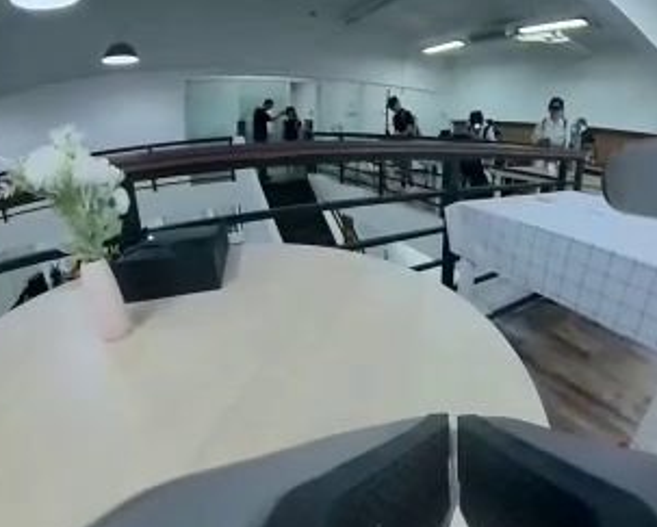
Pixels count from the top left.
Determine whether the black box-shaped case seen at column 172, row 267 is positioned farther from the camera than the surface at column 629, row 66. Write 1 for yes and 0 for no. 0
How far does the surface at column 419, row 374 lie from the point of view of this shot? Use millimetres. 392 millimetres
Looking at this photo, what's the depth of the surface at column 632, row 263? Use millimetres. 588 millimetres
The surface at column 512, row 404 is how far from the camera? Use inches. 12.3 inches
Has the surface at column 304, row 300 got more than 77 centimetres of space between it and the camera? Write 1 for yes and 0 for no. 0
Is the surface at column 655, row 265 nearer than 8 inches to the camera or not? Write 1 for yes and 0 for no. 0
